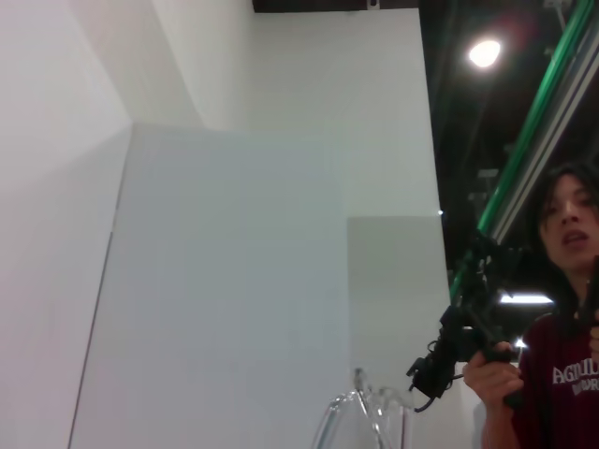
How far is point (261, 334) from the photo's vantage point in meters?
0.882

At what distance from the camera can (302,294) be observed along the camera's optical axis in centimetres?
91.3

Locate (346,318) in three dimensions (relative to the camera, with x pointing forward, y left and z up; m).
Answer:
(0.899, -0.084, -0.145)

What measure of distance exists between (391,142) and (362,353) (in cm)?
83.5

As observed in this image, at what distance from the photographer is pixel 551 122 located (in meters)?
3.547

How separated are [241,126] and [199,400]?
152.7 centimetres

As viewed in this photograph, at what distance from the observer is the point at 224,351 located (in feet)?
2.845

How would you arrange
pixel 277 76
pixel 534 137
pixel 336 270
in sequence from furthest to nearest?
pixel 534 137, pixel 277 76, pixel 336 270

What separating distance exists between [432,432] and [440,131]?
3.205m

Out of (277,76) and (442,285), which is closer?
(442,285)

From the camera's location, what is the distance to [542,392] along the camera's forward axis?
1.099 metres

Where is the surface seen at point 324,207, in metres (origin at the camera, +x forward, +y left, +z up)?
(0.982, -0.053, 0.034)

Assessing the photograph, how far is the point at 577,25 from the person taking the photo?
3.038 metres

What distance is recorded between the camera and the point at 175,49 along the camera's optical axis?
1.378 meters

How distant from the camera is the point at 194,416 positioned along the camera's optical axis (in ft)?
2.702

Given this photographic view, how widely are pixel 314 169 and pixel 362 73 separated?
4.947ft

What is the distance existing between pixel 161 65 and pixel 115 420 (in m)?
0.778

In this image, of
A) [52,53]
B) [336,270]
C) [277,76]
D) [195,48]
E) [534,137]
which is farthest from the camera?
[534,137]

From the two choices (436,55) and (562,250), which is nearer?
(562,250)

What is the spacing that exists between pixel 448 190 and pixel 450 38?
1691mm

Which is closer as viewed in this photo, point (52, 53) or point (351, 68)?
point (52, 53)

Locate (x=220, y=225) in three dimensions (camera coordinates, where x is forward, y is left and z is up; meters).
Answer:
(0.958, 0.123, 0.002)

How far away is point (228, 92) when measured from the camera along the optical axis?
1.984m
